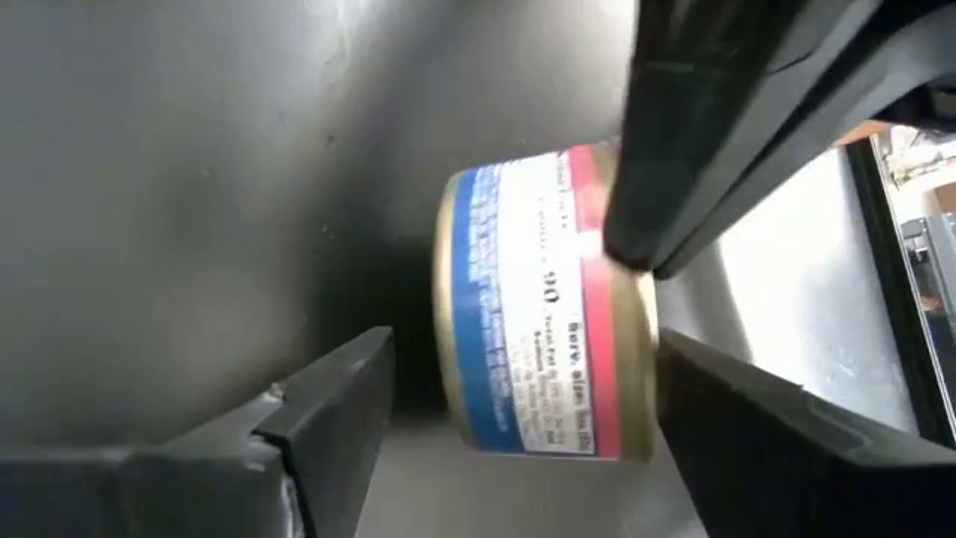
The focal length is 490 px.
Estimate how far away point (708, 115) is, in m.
0.081
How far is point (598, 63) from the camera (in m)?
0.262
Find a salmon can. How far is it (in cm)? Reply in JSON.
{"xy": [545, 314], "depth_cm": 9.9}
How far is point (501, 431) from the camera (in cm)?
10.8
